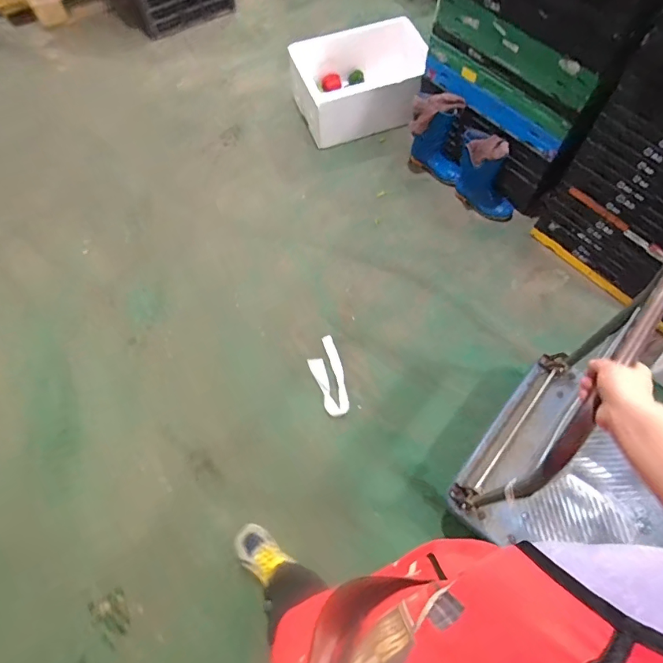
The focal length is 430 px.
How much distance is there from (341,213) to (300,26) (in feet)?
3.263

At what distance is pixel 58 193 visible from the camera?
5.351 ft

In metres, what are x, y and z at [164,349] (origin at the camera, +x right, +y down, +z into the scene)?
(-0.559, 0.059, 1.450)

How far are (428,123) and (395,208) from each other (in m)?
0.302

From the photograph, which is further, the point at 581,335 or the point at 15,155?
the point at 15,155

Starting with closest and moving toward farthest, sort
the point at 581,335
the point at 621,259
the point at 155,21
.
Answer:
the point at 621,259
the point at 581,335
the point at 155,21

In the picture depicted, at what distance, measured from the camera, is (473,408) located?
1301 millimetres

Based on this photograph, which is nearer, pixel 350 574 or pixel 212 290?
pixel 350 574

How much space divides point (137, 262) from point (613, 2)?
1527 mm

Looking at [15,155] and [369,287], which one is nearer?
[369,287]

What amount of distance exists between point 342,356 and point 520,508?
0.657 metres

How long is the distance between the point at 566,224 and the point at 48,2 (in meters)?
2.323

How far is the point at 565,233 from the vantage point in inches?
56.65

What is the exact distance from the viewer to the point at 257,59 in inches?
75.27

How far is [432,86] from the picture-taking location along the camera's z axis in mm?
1490

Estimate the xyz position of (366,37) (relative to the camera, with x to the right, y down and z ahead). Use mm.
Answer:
(132, -1112, 1632)

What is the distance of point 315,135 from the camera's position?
166.2cm

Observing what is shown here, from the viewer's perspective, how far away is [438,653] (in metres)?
0.240

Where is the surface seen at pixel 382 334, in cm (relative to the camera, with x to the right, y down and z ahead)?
(16.8, 0.9, 141.8)

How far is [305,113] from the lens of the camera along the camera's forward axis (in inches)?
66.60

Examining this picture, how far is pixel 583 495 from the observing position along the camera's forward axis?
1.080 meters

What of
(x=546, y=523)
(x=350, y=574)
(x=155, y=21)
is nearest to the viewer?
(x=546, y=523)

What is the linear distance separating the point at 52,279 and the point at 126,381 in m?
0.459
